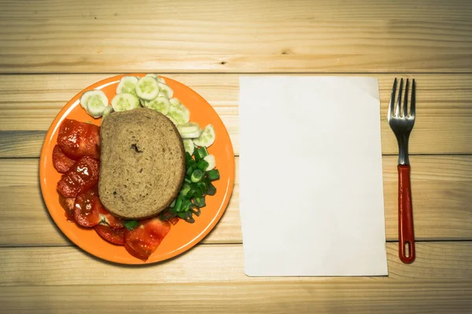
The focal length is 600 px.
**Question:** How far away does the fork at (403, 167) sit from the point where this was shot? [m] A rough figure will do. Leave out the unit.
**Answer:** 0.65

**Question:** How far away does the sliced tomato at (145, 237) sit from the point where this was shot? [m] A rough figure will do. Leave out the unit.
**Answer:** 0.60

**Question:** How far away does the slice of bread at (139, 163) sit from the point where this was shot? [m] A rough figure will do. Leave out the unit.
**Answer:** 0.59

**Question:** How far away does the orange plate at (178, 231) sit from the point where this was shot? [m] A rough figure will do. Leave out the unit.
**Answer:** 0.61

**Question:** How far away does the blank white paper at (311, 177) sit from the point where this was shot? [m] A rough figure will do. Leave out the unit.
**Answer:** 0.66

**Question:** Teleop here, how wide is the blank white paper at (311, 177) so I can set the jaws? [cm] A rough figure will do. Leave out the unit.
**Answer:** 16

